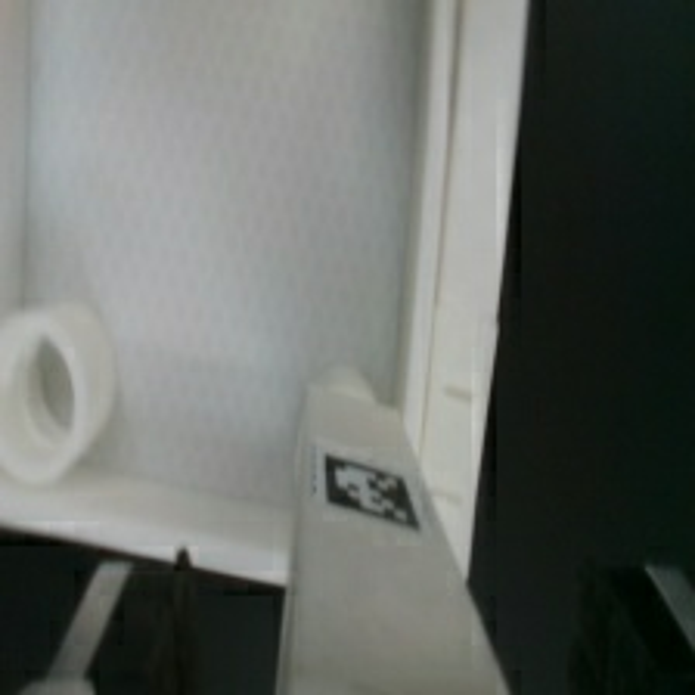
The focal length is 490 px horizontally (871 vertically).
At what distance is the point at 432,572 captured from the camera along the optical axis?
8.5 centimetres

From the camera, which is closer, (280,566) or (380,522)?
(380,522)

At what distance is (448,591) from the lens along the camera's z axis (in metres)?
0.09

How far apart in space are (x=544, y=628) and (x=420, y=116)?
131 millimetres

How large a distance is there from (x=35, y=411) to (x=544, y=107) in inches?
7.78

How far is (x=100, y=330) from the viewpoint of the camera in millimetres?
177

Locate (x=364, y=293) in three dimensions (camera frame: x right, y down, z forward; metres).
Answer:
(0.005, -0.011, 0.189)

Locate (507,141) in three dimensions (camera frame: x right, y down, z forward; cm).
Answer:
(5.1, -3.7, 16.2)

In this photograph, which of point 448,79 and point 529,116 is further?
point 529,116

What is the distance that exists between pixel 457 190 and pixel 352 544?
96mm

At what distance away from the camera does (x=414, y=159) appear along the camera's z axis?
0.18m

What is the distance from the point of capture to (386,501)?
101mm

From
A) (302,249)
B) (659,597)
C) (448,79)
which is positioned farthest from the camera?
(302,249)

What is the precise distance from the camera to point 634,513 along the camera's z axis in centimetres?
20.6

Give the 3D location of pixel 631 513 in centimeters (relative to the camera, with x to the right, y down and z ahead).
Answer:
(11.7, 4.0, 20.6)

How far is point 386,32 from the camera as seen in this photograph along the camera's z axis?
0.595ft

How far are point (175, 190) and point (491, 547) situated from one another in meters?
0.15

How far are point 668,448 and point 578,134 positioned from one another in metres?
0.08

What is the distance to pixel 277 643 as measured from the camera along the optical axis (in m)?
0.20

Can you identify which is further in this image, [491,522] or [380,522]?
[491,522]

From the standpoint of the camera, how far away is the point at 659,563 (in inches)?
8.22

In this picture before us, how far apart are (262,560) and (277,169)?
80 mm

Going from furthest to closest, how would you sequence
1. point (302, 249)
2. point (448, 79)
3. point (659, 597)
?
point (302, 249)
point (448, 79)
point (659, 597)
